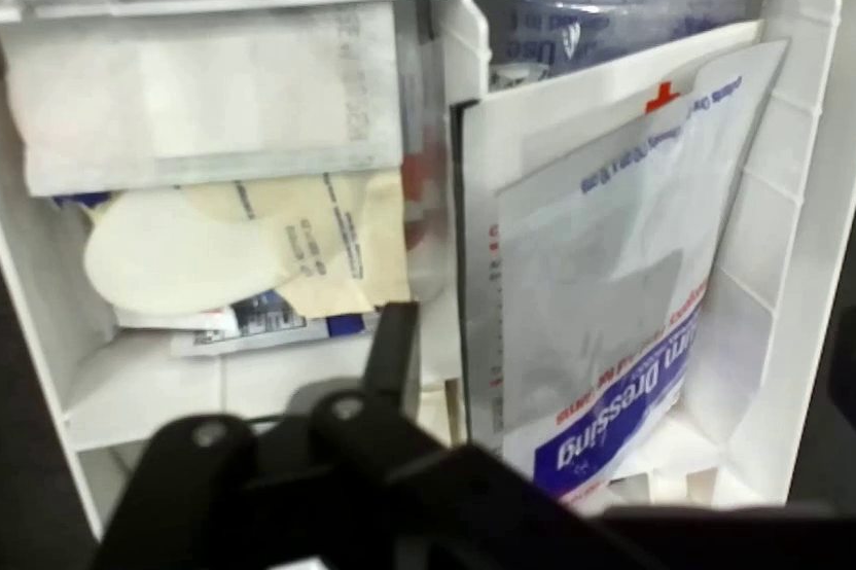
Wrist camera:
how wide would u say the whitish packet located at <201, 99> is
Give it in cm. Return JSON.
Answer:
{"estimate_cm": 3.7}
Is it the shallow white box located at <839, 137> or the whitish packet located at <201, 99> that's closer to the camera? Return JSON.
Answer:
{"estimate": "whitish packet"}
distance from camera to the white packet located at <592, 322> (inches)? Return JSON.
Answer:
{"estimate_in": 8.1}
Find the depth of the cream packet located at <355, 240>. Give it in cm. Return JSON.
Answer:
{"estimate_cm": 19.4}
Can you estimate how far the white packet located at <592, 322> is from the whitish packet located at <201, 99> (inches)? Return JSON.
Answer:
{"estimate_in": 4.4}
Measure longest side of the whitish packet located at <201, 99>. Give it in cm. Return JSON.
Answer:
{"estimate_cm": 8.3}
